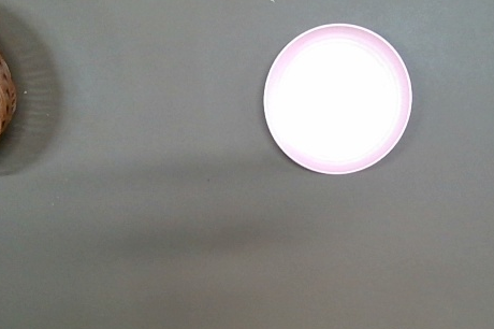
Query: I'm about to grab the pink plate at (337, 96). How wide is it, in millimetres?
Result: roughly 198 millimetres
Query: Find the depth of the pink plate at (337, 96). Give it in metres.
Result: The camera is 0.569 metres from the pink plate at (337, 96).
